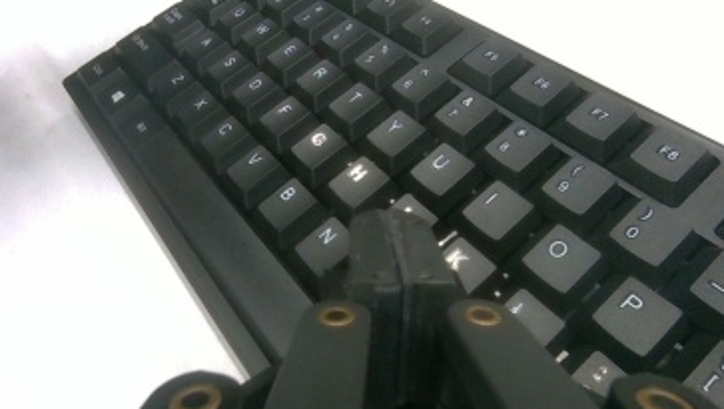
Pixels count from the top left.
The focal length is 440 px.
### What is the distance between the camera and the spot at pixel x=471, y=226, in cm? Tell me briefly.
Roughly 11.1 cm from the viewpoint.

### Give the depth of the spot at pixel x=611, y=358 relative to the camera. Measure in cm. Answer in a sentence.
It's roughly 9.4 cm from the lens.

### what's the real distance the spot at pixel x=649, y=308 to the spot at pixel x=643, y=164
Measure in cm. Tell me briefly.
Approximately 3.8 cm.

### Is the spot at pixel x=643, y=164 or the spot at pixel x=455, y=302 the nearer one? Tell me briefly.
Closer: the spot at pixel x=455, y=302

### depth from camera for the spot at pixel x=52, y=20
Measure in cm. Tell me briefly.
Close to 23.9 cm.

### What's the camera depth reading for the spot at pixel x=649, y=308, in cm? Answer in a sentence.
It's about 9.4 cm away.

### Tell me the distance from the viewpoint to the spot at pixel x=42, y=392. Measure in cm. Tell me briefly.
Approximately 12.6 cm.

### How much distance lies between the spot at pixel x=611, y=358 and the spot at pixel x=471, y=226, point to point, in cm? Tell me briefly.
Looks like 4.2 cm.

